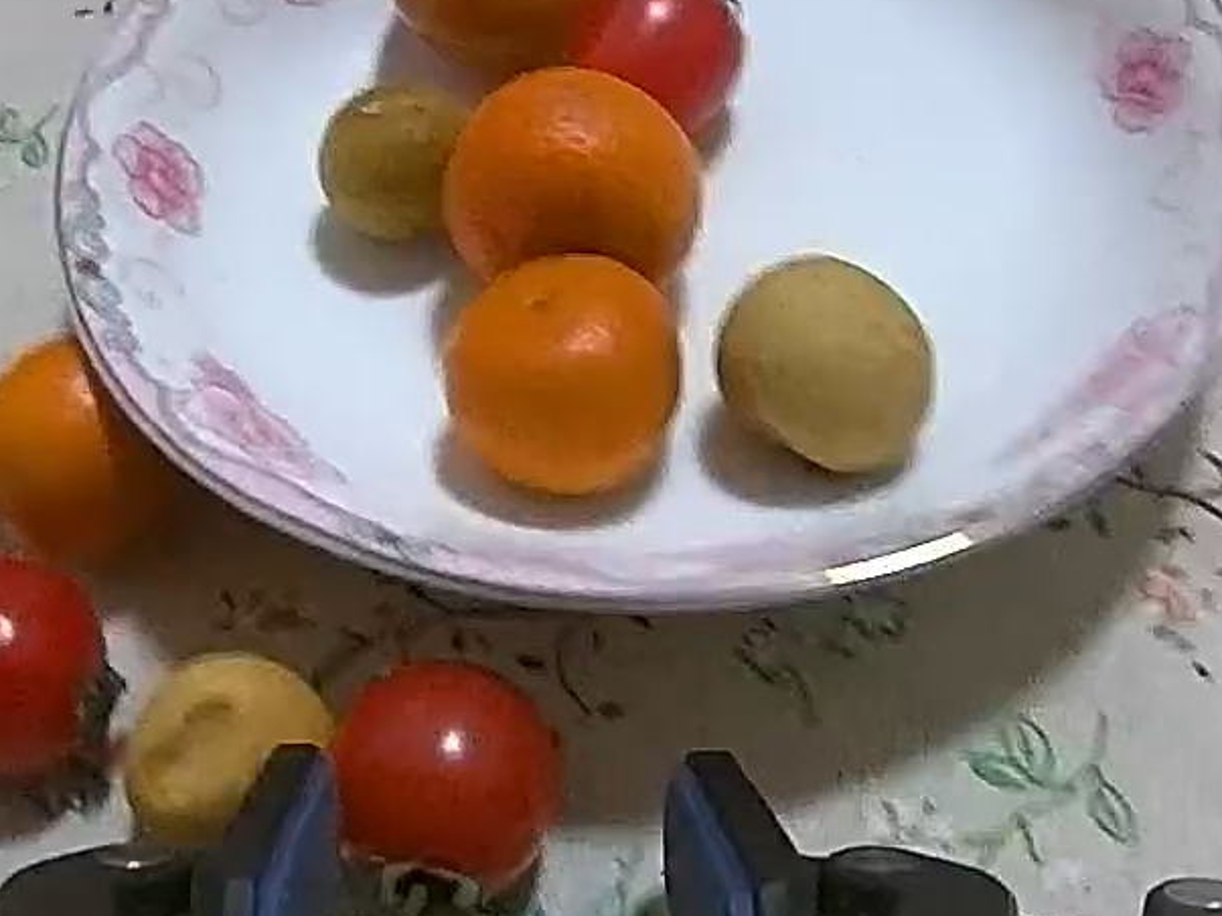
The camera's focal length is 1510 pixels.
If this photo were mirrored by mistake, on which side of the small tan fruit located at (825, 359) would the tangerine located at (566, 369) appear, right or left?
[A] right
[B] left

[A]

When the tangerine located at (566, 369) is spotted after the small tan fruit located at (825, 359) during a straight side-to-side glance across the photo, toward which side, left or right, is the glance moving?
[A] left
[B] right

[A]

